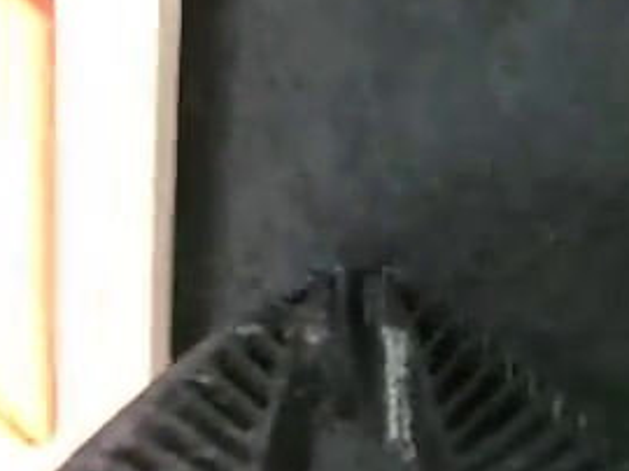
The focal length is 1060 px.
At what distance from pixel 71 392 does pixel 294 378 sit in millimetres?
31

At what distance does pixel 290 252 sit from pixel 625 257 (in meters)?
0.04

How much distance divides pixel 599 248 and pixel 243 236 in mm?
40

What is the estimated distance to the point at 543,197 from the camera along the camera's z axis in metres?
0.12

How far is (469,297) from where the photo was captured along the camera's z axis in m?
0.12

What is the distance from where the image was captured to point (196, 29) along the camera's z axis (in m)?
0.11

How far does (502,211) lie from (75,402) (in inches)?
2.12

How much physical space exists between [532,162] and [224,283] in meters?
0.04

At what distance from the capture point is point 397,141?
0.12 m

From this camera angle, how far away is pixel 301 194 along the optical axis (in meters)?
0.12

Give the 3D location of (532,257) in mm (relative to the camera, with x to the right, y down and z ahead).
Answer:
(25, 3, 119)

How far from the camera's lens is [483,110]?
4.45 inches

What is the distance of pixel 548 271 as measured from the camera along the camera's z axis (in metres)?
0.12

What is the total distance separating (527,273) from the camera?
11.9 centimetres

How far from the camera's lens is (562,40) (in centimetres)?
10.9

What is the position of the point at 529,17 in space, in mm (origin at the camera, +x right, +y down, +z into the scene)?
(23, -23, 109)

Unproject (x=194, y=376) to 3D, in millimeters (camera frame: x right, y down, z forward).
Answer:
(-12, 14, 111)
